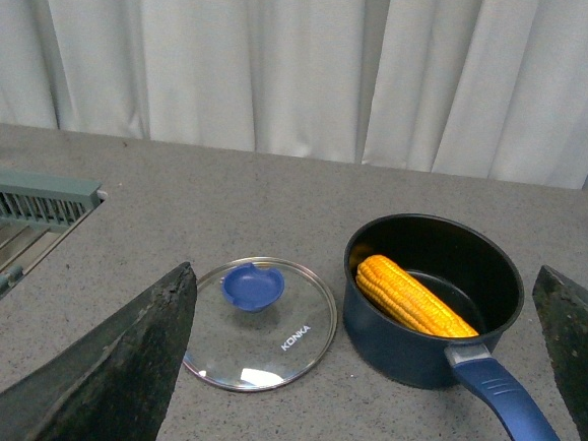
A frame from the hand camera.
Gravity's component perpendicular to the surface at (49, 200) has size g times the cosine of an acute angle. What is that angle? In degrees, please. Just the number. 89
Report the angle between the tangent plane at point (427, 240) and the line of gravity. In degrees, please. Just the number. 1
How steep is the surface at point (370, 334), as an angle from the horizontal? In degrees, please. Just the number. 87
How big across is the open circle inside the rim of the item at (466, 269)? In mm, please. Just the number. 158
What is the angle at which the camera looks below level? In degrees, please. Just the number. 37
